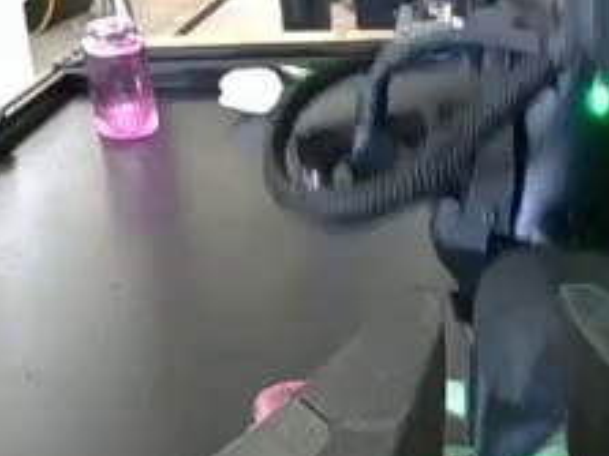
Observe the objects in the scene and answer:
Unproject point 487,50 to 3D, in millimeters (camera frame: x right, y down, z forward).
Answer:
(49, -47, 229)

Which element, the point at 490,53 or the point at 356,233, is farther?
the point at 356,233

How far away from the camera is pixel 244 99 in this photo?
70.7cm

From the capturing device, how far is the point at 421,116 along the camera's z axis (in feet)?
0.764

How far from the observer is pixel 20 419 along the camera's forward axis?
39.0 cm

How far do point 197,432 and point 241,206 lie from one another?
211 millimetres

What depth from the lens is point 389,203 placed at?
22.5 centimetres

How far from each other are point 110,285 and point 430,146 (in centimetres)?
29.3

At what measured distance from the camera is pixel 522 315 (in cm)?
18.6

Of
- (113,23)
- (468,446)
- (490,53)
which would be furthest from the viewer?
(113,23)

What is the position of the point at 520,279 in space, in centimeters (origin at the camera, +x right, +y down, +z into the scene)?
(4.8, 1.2, 19.3)

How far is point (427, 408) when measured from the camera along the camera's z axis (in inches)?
2.85

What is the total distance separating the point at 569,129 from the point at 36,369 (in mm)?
288

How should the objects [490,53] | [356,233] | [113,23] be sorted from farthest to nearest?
[113,23] → [356,233] → [490,53]

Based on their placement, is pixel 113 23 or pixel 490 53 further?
pixel 113 23

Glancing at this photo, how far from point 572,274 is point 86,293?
0.335 metres

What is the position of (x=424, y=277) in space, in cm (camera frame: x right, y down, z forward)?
(6.3, 2.5, 45.5)

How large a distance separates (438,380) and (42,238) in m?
0.487

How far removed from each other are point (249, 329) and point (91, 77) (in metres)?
0.322

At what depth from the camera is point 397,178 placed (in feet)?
0.737

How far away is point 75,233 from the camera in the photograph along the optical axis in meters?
0.544

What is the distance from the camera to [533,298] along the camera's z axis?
18.7 centimetres
